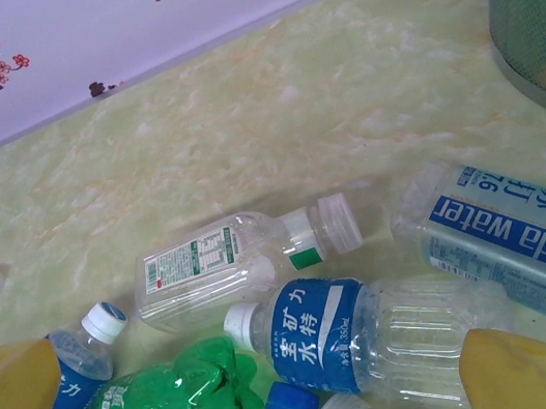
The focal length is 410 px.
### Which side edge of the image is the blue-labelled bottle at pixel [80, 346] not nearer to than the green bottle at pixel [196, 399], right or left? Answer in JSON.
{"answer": "right"}

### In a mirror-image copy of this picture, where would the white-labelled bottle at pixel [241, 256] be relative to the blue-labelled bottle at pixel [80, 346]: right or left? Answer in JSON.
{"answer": "left"}

